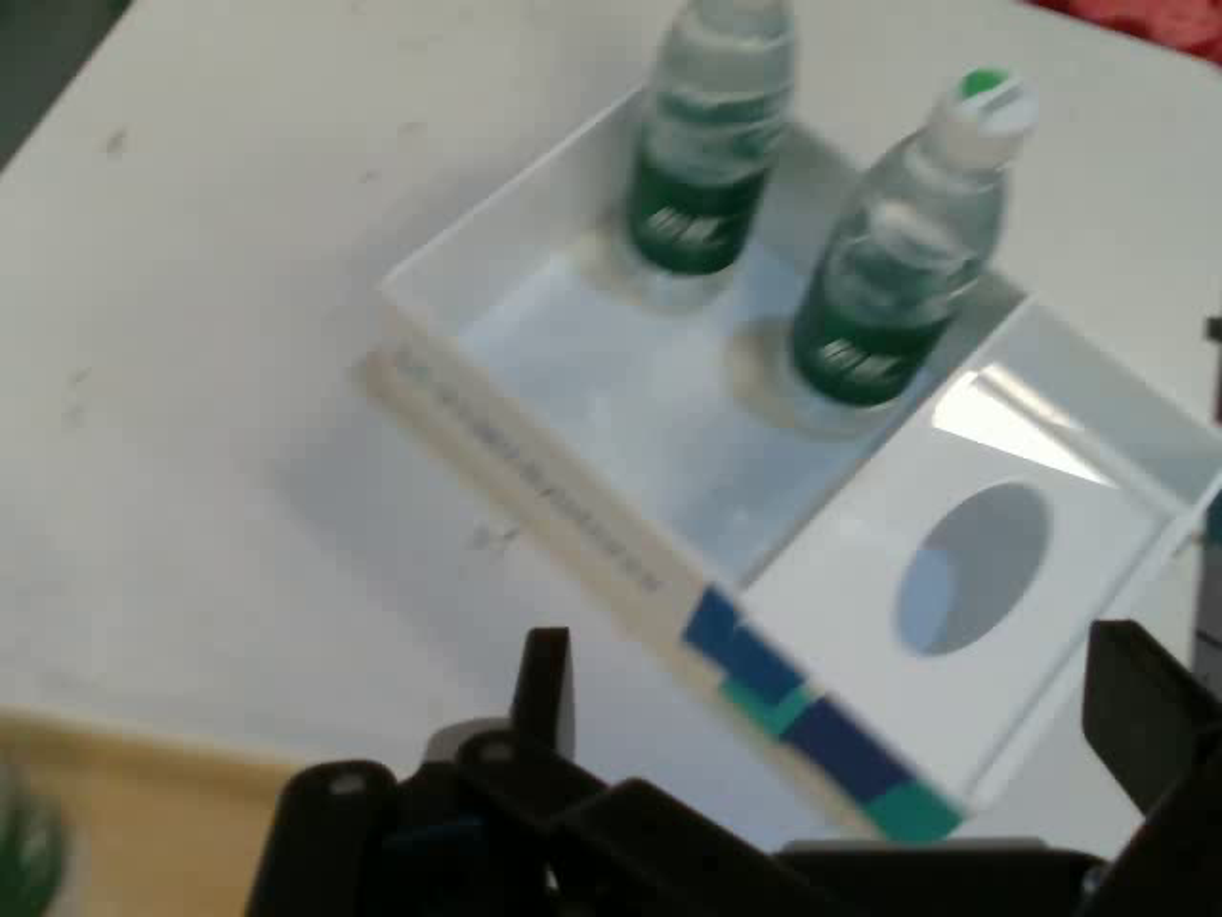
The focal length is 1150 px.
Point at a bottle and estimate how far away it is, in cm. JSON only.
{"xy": [913, 239], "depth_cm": 41.7}
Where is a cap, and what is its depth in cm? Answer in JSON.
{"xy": [982, 123], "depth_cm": 37.9}
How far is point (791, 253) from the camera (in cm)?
57.1
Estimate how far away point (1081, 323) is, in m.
0.589
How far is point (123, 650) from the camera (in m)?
0.456
